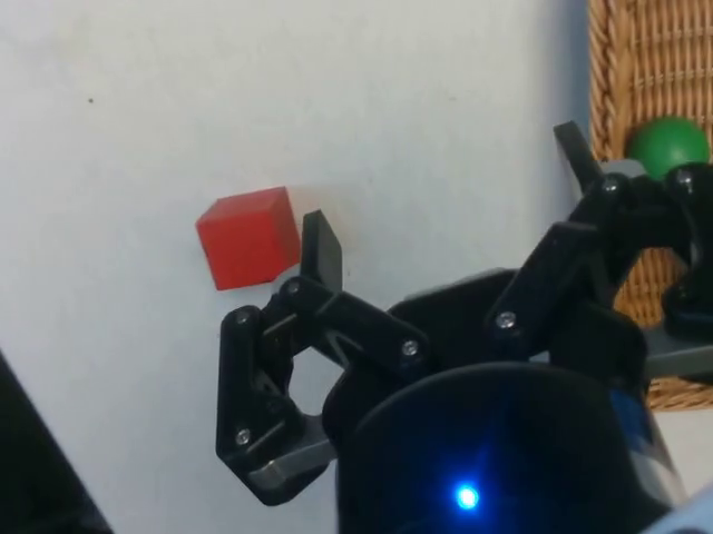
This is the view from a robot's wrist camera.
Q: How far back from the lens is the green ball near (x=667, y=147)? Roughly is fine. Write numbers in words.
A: three hundred sixty-eight millimetres
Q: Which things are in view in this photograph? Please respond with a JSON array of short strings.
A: ["black robotic gripper", "red cube", "green ball", "basket", "white surface"]
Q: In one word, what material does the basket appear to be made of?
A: Wicker
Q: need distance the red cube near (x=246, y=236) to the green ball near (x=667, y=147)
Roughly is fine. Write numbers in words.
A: two hundred forty-five millimetres
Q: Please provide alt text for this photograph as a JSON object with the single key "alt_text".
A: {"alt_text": "A black robotic gripper with open fingers above a white surface, with a red cube on one side and a basket holding a green ball on the other."}
